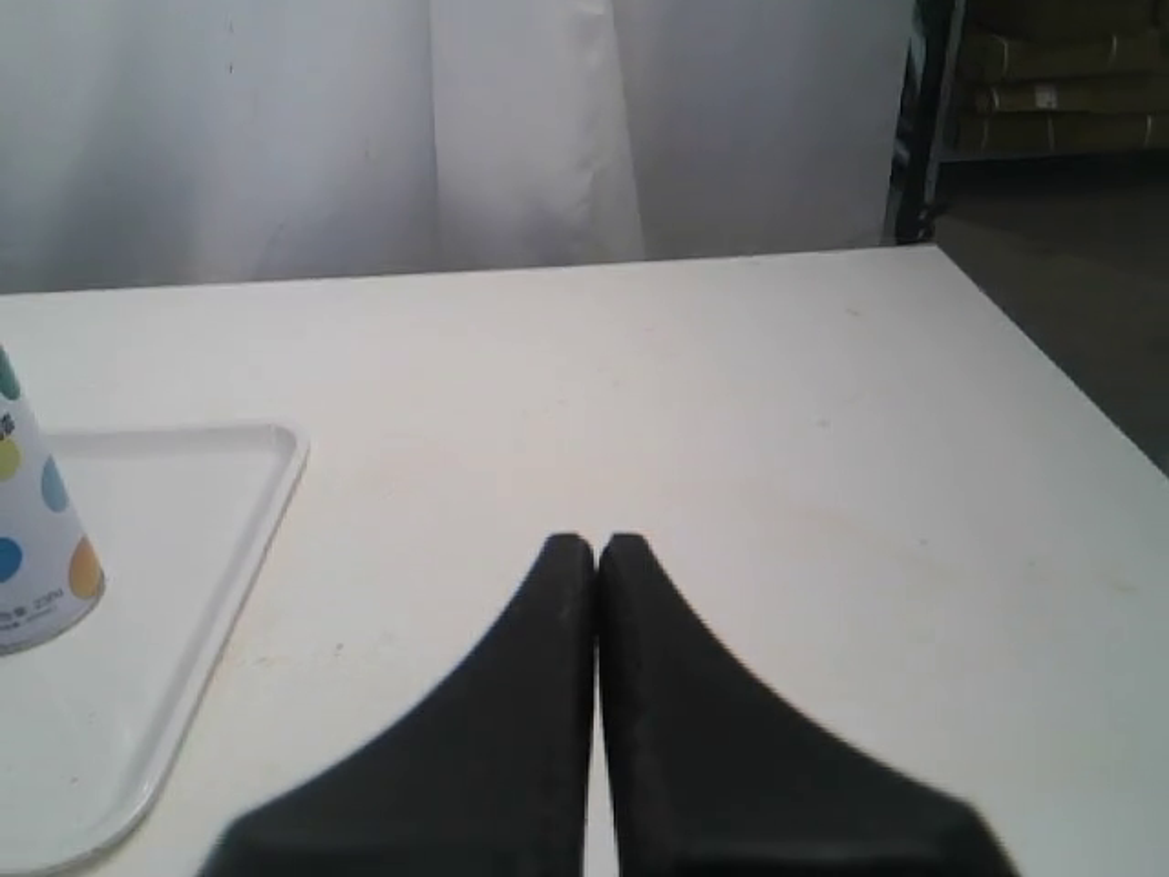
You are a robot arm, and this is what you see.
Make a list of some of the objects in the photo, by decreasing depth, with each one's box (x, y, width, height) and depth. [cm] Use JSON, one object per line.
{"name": "white curtain", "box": [0, 0, 911, 292], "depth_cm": 77.0}
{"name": "white polka dot cup", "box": [0, 347, 104, 309], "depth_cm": 36.5}
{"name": "white tray", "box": [0, 424, 307, 451], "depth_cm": 33.8}

